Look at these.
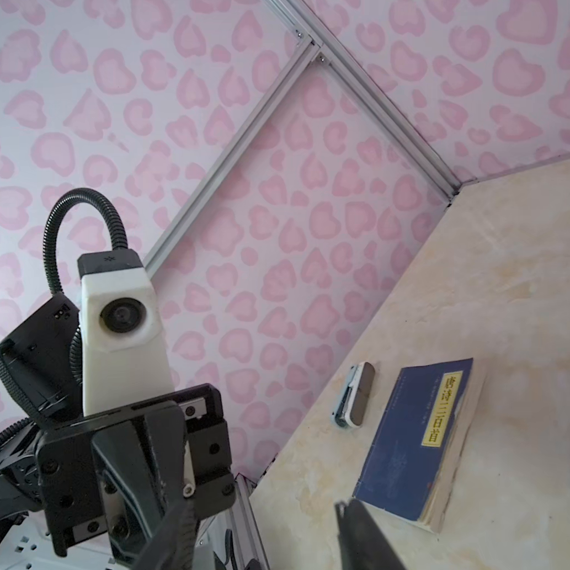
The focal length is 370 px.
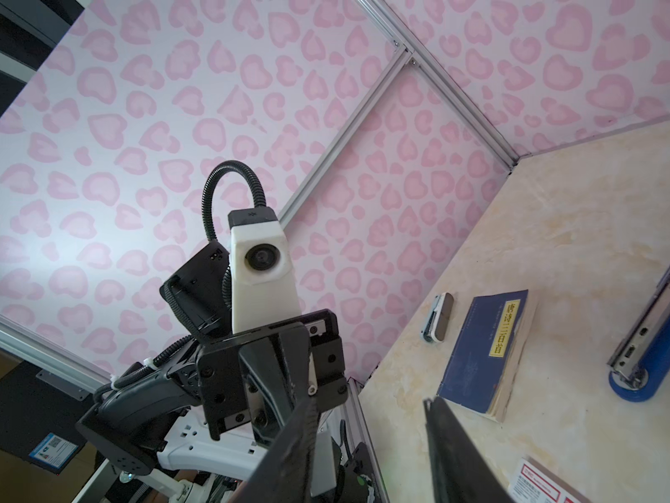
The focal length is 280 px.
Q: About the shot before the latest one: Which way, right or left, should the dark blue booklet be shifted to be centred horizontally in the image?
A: left
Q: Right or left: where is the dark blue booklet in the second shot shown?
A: right
